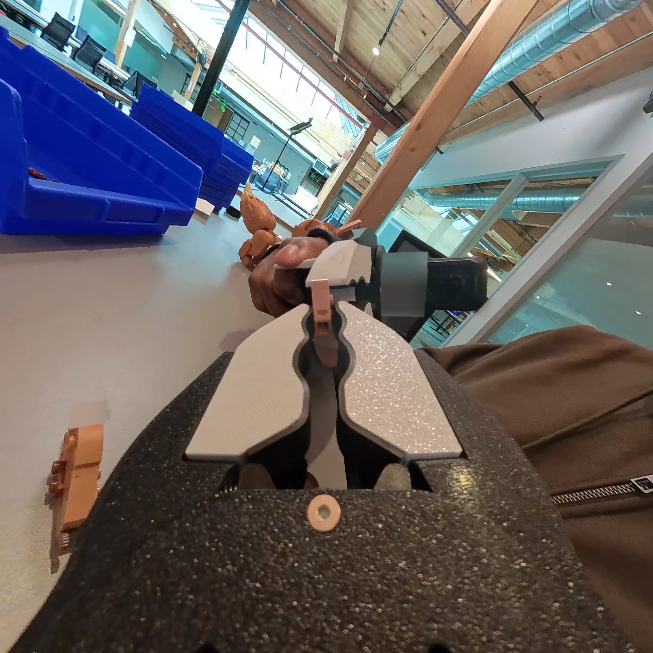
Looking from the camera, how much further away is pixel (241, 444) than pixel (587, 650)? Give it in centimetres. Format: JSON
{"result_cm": 3}

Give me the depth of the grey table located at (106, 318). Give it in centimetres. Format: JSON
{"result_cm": 20}

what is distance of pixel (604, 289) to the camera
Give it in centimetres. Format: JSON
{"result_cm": 164}

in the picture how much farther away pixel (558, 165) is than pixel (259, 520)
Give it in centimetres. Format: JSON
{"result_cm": 226}

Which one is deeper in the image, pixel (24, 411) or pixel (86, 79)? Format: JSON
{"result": "pixel (86, 79)"}

